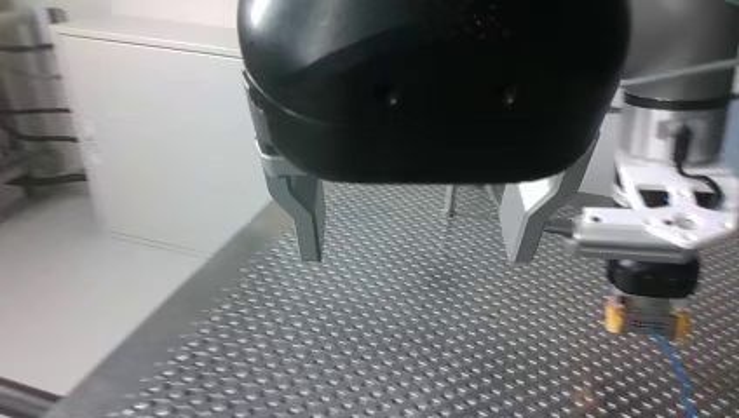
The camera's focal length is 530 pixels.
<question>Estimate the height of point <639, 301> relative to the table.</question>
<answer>about 8.1 cm</answer>
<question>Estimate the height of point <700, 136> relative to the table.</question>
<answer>about 23.8 cm</answer>
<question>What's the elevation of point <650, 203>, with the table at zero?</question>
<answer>about 19.8 cm</answer>
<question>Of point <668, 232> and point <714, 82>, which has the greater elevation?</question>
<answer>point <714, 82></answer>
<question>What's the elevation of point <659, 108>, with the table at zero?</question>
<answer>about 25.4 cm</answer>
